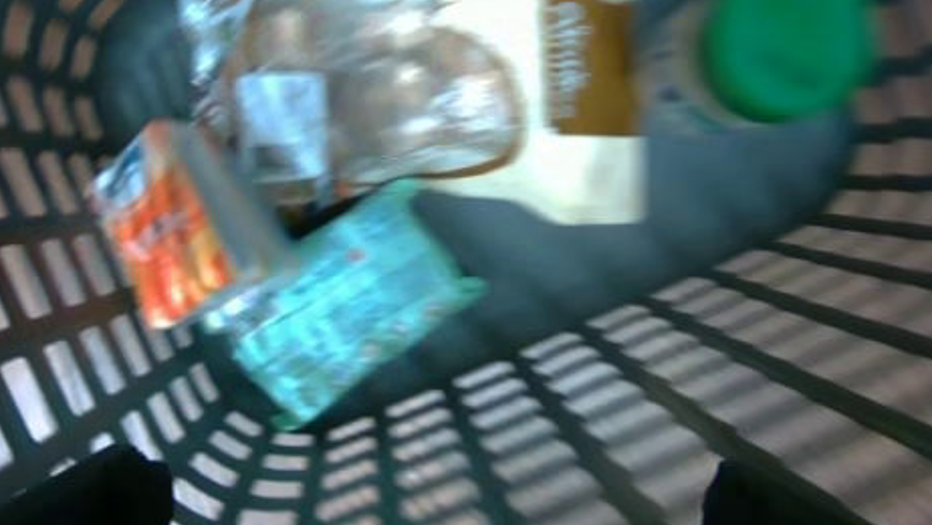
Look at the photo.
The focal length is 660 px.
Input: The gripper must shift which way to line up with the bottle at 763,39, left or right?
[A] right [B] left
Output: A
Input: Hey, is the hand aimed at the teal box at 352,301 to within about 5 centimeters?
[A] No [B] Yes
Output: A
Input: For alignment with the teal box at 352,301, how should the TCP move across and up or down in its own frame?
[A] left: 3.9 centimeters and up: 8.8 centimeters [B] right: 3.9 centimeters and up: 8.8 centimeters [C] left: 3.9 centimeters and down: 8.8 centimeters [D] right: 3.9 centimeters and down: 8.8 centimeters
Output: C
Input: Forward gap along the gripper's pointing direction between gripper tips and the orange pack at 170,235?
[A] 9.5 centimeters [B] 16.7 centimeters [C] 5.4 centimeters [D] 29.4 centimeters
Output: B
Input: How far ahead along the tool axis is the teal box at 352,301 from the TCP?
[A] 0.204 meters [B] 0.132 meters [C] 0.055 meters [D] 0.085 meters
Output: A
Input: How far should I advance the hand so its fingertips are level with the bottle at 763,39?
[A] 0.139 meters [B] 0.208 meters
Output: B
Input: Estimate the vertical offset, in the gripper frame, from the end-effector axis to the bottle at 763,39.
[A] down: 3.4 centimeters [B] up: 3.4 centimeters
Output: B
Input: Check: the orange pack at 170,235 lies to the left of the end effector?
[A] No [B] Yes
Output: B
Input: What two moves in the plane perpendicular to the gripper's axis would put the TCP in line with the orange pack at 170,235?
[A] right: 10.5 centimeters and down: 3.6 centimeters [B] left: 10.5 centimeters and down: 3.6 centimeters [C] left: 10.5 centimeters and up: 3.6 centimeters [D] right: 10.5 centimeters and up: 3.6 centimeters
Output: B
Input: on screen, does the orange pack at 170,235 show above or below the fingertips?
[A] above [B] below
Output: A
